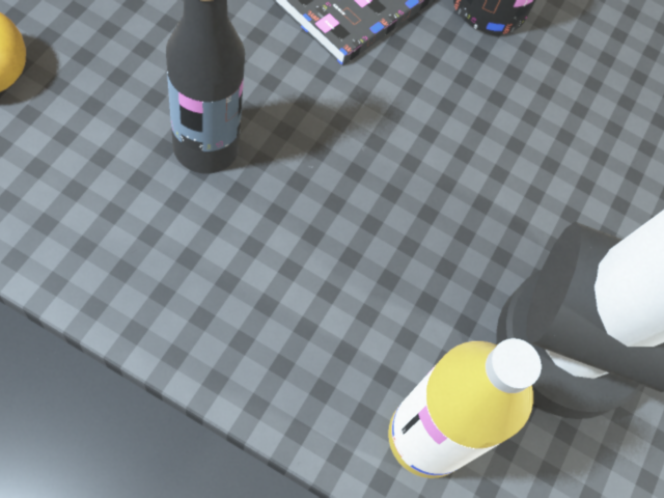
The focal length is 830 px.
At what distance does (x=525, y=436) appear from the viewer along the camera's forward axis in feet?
2.268

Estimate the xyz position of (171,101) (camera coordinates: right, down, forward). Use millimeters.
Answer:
(-130, -120, 673)

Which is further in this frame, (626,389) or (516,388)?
(626,389)

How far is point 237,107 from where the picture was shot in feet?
2.229

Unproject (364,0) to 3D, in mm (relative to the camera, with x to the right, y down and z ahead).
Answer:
(33, -251, 835)

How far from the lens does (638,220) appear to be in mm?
794

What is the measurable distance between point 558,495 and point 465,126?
14.01 inches

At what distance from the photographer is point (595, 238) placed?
0.609 metres

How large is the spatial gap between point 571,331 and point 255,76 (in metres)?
0.393

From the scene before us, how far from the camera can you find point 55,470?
1.445 m

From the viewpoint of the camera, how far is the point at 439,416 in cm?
53.9

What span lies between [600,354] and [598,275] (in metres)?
0.063

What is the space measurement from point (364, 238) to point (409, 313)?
8.0cm

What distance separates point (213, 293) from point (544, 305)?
27.4cm

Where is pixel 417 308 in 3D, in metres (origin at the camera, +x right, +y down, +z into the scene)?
(0.075, 0.052, 0.725)

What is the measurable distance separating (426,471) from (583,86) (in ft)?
1.452

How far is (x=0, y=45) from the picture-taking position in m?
0.705

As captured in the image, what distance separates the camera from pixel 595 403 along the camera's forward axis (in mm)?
674

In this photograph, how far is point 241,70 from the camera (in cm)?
63.8
